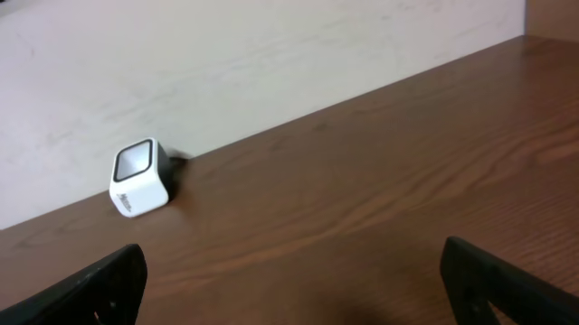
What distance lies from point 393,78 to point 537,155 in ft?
1.083

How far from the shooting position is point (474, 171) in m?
0.322

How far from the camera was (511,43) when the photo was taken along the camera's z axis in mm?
565

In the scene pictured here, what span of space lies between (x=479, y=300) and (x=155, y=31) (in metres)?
0.573

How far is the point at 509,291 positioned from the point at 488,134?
14.47 inches

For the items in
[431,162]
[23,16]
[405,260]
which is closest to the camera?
[405,260]

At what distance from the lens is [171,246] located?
1.303 feet

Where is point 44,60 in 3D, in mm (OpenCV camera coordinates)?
(-423, -176, 507)

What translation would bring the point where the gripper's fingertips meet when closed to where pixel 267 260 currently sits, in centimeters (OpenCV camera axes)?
(-2.1, 7.3, 22.4)

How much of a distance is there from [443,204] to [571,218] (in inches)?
3.75

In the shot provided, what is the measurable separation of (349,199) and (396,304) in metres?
0.139

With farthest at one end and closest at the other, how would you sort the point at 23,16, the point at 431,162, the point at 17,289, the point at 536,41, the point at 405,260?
the point at 536,41, the point at 23,16, the point at 17,289, the point at 431,162, the point at 405,260

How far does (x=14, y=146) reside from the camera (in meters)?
0.571

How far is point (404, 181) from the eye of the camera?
349mm

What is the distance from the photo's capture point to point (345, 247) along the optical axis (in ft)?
0.978

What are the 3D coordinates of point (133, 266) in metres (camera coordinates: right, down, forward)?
(-0.047, 0.032, 0.089)

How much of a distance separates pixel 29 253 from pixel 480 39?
0.938 meters

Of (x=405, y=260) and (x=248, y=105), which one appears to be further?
(x=248, y=105)

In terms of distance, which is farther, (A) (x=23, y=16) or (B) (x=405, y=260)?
(A) (x=23, y=16)

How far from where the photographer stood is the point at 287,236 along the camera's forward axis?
0.339 meters

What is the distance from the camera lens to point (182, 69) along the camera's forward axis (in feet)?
1.767

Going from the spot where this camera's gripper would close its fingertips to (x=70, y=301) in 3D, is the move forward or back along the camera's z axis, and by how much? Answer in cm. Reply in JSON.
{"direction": "back", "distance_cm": 3.0}

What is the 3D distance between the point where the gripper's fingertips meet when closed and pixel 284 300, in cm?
20.0

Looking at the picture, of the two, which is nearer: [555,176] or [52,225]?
[555,176]

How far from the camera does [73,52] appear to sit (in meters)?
0.506

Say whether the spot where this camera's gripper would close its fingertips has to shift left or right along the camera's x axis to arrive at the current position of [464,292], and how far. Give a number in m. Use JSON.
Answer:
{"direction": "right", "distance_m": 0.051}

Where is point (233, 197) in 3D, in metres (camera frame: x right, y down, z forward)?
(-0.080, 0.055, 0.445)
